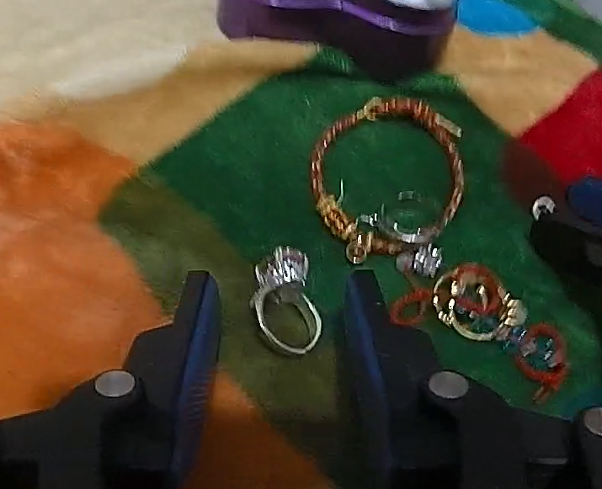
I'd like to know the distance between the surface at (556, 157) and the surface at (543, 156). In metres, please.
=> 0.007 m
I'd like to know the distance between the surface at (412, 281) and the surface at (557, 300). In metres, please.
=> 0.055 m
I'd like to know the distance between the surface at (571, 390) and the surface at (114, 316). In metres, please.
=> 0.134 m
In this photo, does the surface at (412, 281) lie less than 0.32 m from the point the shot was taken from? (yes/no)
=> yes
